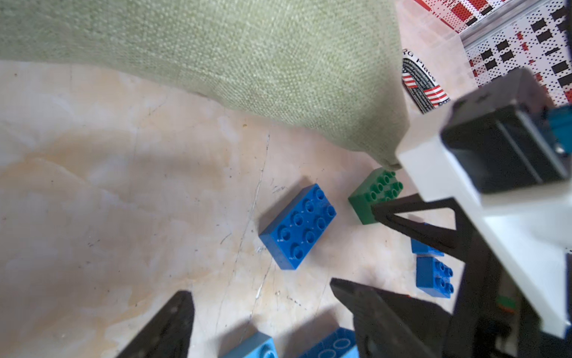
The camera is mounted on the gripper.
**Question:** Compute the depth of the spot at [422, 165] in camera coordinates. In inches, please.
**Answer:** Close to 4.2 inches.

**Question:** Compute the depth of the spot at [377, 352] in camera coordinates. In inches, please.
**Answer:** Close to 3.2 inches.

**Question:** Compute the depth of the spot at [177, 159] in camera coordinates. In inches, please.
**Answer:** Close to 7.0 inches.

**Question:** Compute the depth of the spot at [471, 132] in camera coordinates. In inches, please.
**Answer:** Close to 3.6 inches.

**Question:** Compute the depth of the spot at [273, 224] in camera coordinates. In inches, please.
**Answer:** Close to 7.9 inches.

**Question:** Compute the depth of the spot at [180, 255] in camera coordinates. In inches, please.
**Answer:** Close to 6.5 inches.

